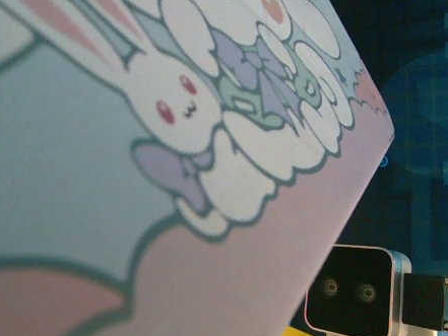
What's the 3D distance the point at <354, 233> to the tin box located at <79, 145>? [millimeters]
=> 619 mm.
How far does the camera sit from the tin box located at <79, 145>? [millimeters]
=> 47 mm.
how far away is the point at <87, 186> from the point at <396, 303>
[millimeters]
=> 167 mm.
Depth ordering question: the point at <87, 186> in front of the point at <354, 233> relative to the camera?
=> Yes.
